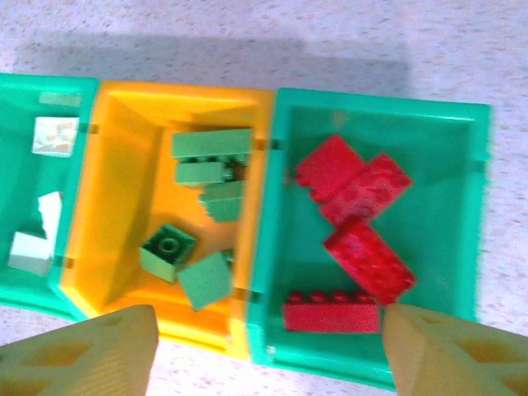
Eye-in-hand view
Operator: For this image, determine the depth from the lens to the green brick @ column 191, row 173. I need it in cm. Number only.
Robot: 24.4
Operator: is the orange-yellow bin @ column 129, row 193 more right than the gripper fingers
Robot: Nope
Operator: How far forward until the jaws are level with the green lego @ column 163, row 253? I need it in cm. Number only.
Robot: 13.9
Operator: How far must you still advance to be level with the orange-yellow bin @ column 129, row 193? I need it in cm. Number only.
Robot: 16.2
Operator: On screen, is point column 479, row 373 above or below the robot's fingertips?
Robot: Below
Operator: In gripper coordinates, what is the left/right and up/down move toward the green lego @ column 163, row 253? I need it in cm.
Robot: left 8.1, down 7.6
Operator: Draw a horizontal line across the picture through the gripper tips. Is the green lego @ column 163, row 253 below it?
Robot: Nope
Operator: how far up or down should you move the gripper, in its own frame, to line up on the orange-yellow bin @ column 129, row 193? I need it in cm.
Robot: down 3.4
